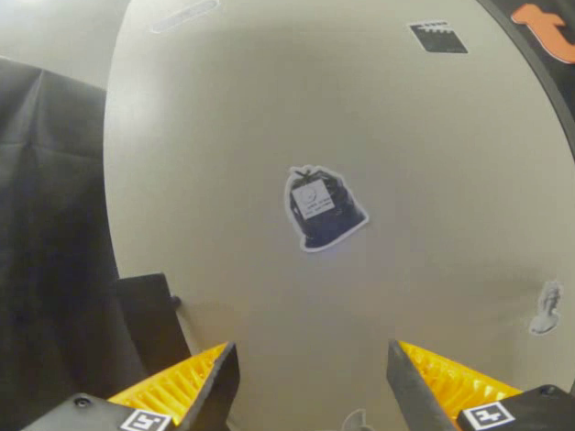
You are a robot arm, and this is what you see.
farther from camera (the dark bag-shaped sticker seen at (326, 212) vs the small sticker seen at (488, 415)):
the dark bag-shaped sticker
